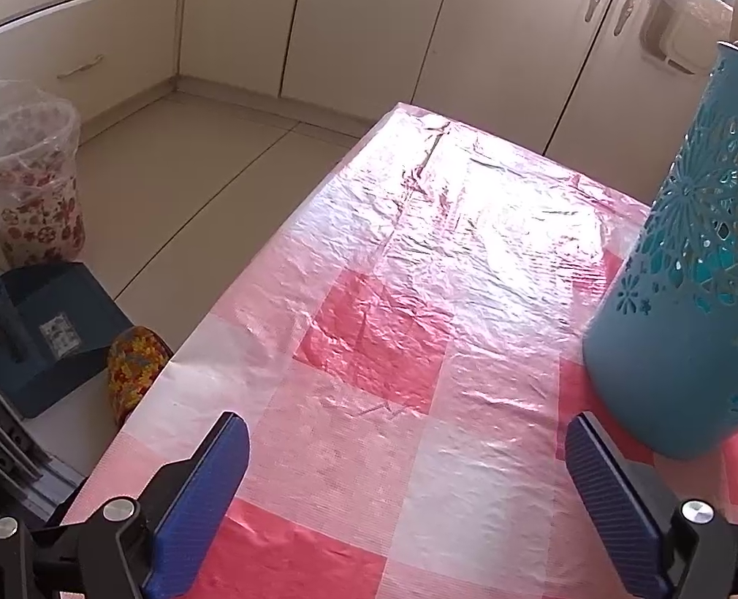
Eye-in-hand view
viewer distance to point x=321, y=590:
0.107 m.
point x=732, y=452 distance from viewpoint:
0.170 m.
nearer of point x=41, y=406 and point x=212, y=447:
Point x=212, y=447.
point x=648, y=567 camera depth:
0.058 m.
